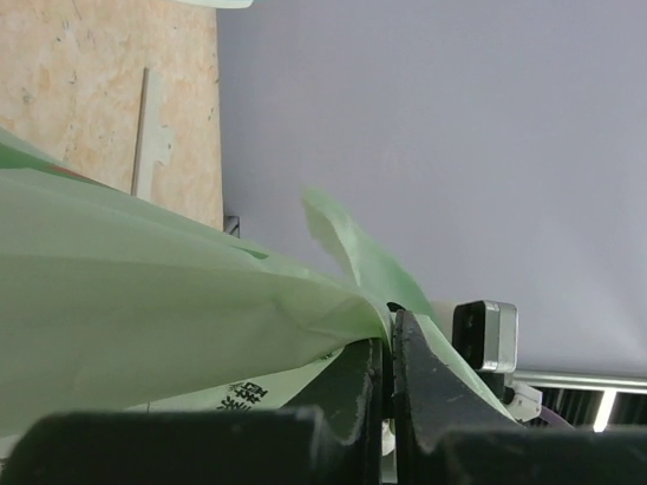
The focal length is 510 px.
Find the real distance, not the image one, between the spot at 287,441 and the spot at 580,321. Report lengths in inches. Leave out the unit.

42.2

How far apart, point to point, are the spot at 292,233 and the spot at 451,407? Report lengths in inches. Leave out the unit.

35.5

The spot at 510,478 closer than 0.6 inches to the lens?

Nope.

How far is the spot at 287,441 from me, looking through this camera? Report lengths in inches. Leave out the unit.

1.3

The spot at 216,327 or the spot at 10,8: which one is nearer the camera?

spot at 216,327

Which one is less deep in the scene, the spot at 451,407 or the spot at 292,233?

spot at 451,407

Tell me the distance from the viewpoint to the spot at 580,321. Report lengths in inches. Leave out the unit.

37.8

